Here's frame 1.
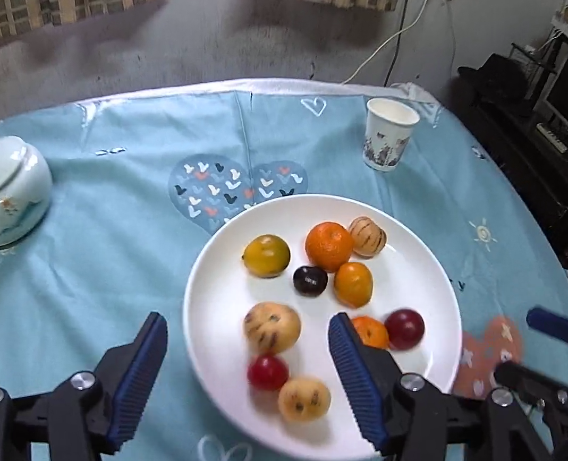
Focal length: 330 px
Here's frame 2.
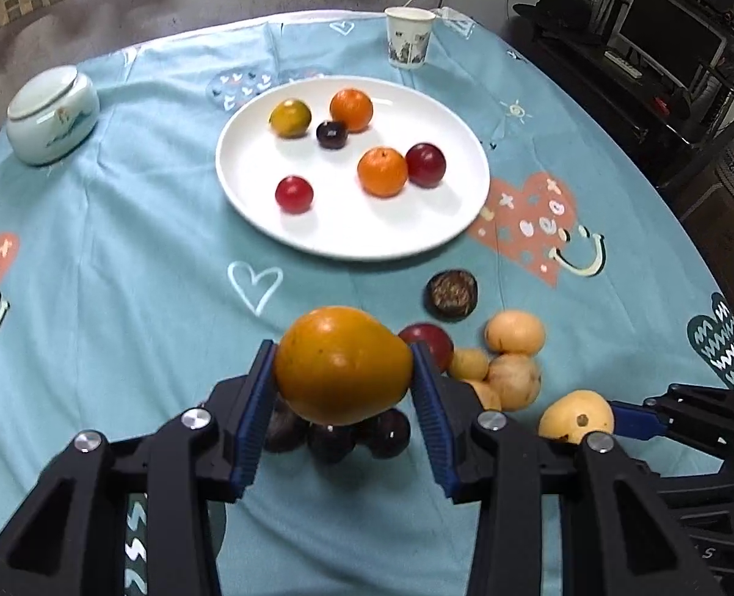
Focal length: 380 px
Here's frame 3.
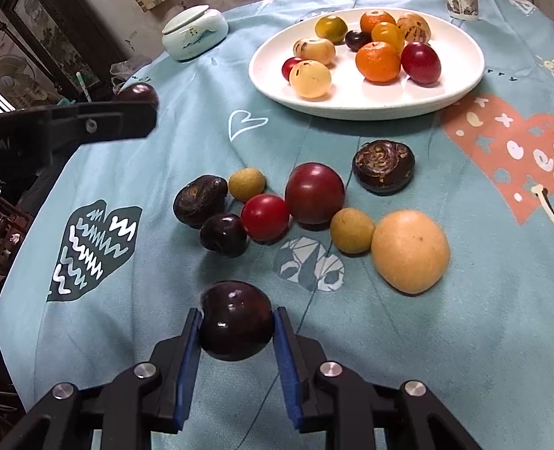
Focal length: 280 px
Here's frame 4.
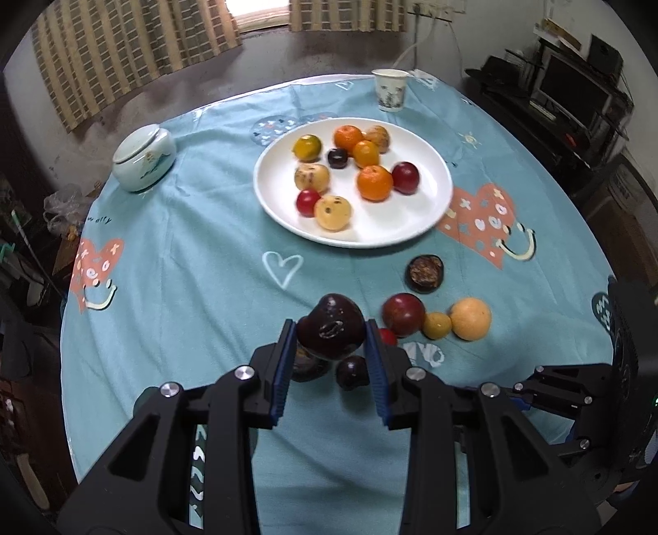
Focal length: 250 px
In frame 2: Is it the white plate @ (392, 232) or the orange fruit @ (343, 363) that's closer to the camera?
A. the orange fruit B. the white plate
A.
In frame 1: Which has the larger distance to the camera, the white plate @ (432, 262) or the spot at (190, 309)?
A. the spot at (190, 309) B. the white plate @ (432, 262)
B.
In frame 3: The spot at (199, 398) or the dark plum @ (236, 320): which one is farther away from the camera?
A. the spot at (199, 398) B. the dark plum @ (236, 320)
A.
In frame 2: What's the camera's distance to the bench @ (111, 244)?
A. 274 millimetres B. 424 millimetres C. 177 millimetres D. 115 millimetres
A.
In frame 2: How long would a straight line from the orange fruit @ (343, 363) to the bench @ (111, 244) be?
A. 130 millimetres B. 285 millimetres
B.
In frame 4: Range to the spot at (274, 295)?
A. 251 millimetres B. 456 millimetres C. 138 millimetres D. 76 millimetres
A.
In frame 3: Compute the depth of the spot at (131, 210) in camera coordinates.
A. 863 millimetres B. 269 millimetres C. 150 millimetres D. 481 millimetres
B.
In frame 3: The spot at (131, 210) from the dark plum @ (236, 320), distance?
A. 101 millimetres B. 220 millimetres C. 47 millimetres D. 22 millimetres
B.
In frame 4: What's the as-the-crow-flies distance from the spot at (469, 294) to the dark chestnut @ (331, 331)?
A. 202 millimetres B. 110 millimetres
A.
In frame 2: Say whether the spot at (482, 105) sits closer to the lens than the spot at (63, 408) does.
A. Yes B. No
B.
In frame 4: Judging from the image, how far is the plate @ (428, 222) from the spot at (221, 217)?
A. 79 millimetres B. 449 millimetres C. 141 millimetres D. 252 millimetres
D.
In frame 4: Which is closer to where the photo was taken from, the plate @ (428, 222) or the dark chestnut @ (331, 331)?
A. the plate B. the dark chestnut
B.
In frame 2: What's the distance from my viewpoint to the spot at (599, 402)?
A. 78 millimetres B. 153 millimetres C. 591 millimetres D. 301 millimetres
B.
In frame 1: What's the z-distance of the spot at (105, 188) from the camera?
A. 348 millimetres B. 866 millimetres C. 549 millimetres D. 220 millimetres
A.
